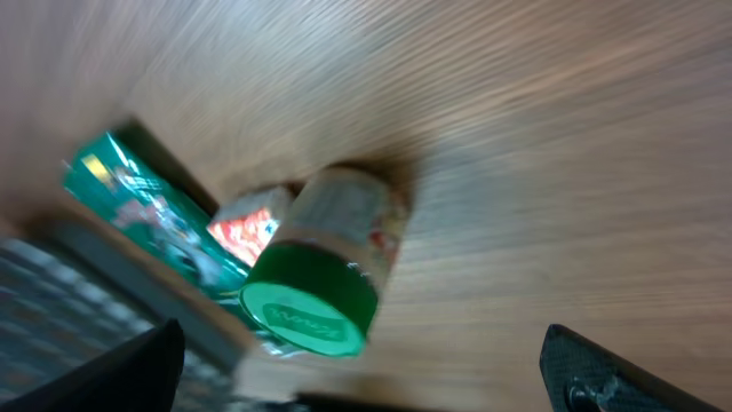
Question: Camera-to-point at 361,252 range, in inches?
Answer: 6.9

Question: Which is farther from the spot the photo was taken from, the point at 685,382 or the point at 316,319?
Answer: point at 685,382

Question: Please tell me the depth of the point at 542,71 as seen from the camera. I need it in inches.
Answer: 5.6

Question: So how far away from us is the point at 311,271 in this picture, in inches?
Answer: 6.3

